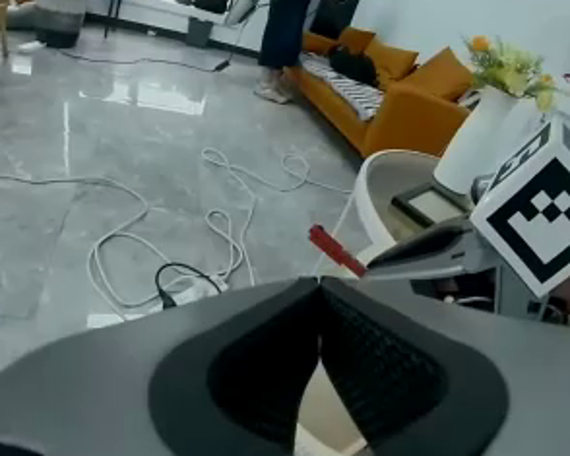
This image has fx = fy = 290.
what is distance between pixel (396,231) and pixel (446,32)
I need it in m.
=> 1.82 m
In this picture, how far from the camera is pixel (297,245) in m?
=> 1.00 m
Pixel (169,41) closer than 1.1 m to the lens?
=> No
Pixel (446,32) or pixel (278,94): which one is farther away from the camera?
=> Pixel (278,94)
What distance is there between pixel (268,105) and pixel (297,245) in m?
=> 1.28 m
